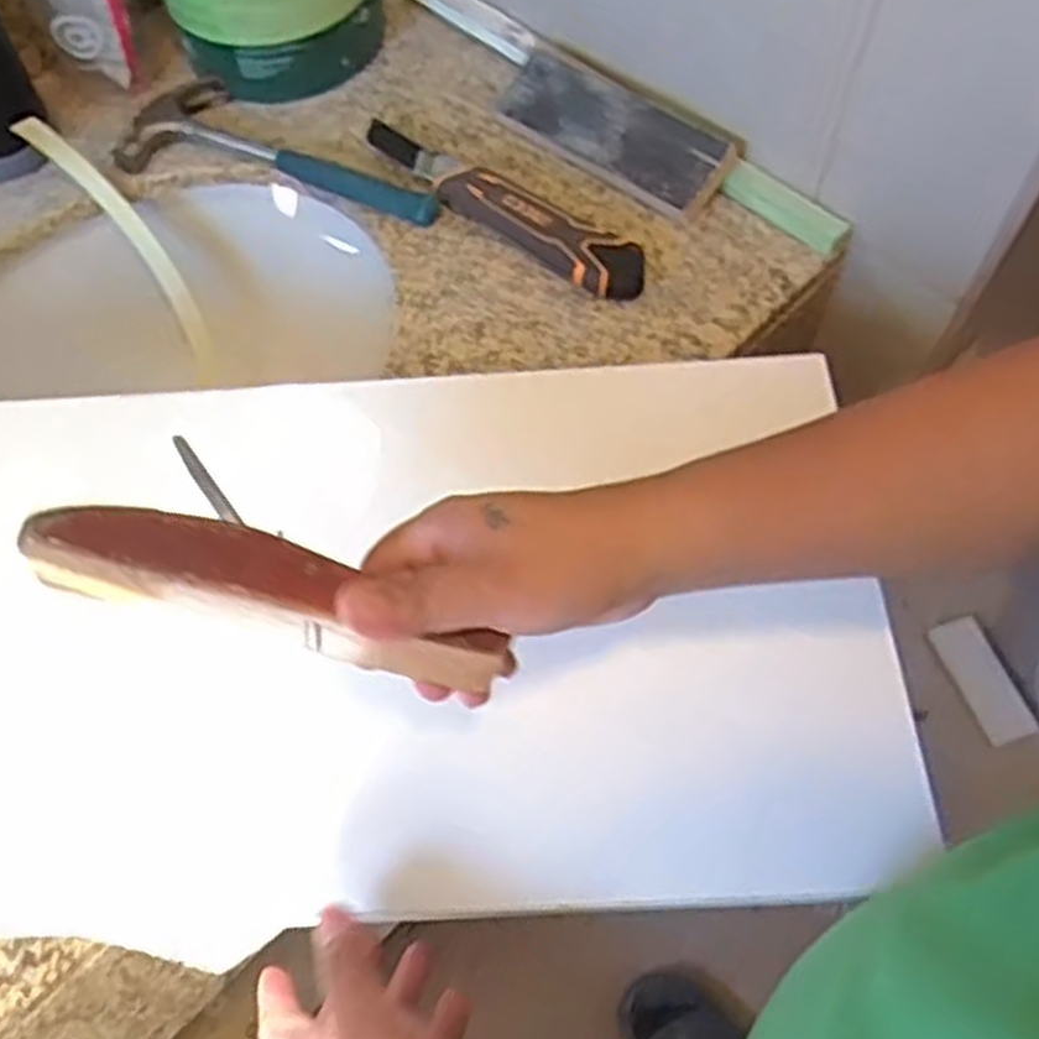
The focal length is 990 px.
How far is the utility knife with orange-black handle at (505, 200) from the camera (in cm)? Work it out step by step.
Opposite edges: (366, 142), (646, 284)
Physical size ~ 22.0 cm
Size in the image = sqrt((646 - 366)**2 + (284 - 142)**2) = 314 px
Distance = focal length * physical size / size in the image = 990 * 22.0 / 314 = 69.4 cm
